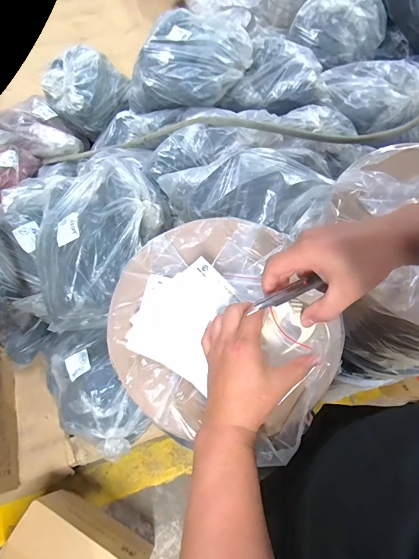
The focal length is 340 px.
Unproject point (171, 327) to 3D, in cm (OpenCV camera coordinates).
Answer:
(-5.3, 6.7, 47.5)

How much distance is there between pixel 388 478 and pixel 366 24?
139.7 cm

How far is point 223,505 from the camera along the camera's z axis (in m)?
0.274

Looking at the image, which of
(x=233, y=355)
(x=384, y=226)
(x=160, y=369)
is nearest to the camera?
(x=384, y=226)

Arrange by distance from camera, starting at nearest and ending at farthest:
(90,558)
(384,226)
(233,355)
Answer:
(384,226) → (233,355) → (90,558)

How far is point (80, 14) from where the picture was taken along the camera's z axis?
6.053 feet

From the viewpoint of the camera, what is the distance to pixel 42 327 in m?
1.103

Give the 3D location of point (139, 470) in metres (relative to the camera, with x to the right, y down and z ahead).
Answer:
(-0.221, 0.602, 1.080)

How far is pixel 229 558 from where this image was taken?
24.6 centimetres

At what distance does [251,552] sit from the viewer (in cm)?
25.2

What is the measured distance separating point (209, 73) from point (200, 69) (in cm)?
3.1

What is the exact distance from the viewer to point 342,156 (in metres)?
0.914

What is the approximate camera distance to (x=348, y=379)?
822 millimetres

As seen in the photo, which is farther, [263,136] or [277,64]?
[277,64]

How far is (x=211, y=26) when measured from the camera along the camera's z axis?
3.793ft

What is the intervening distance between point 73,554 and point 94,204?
0.847 metres

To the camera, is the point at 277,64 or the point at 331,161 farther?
the point at 277,64

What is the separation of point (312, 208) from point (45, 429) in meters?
0.997

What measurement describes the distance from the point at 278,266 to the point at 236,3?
1644 mm

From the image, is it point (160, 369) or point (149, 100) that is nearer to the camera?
point (160, 369)

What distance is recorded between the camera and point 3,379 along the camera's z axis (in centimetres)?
106.9

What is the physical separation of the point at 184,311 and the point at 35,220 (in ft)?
2.232

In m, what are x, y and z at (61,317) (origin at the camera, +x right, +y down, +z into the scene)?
(-0.398, 0.103, 0.922)
